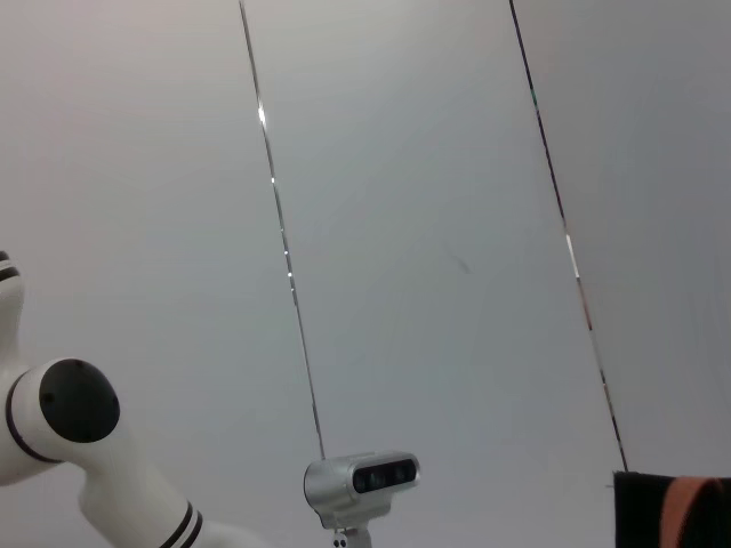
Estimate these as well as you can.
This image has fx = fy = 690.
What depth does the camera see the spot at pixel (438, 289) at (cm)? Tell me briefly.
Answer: Close to 94.5 cm.
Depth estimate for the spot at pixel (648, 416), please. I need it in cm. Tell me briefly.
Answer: About 90.2 cm.
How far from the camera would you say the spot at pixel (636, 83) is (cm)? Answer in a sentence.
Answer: I'd estimate 84.8 cm.
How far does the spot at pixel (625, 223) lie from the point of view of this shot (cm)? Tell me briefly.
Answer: 89.1 cm or so.
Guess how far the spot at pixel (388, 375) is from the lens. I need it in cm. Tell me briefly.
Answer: About 91.4 cm from the camera.
